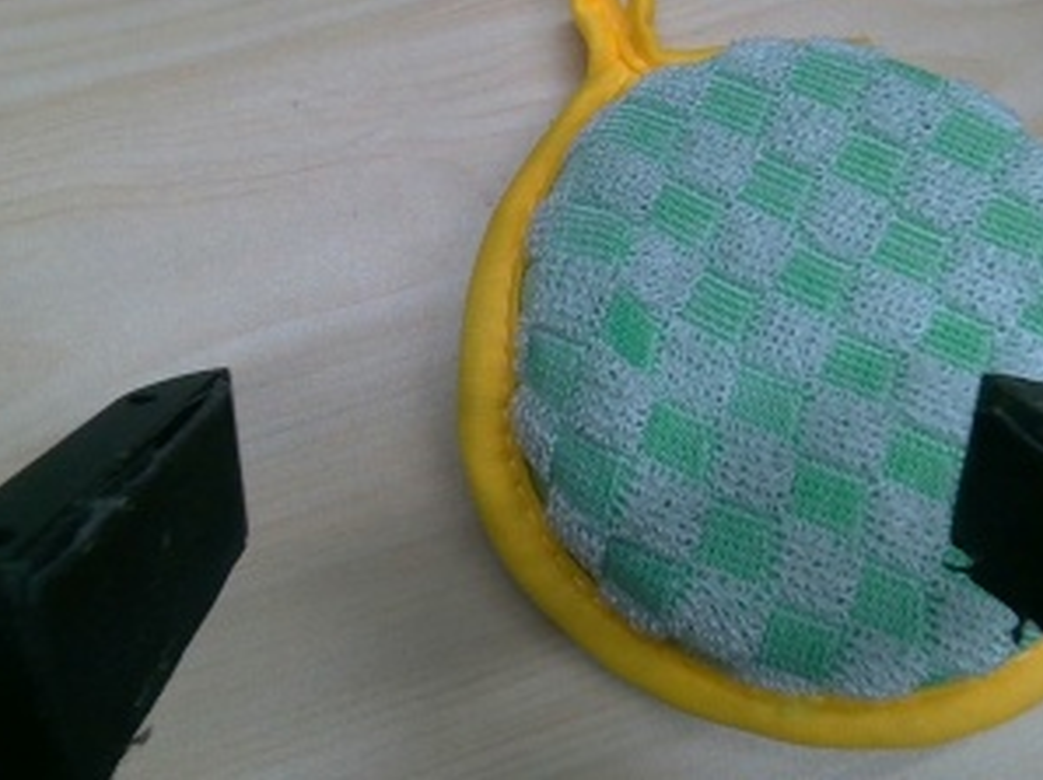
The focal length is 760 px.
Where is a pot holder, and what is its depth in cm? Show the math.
Position in the image: (817, 362)
Edge pixels: (672, 700), (934, 74)
Apparent span = √((934 - 672)² + (700 - 74)²) = 679 px
Real span ≈ 11.2 cm
Depth = focal length · real span / apparent span = 760 · 11.2 / 679 = 12.5 cm
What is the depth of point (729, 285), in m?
0.12
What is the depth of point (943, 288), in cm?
11.8
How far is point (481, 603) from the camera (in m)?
0.13
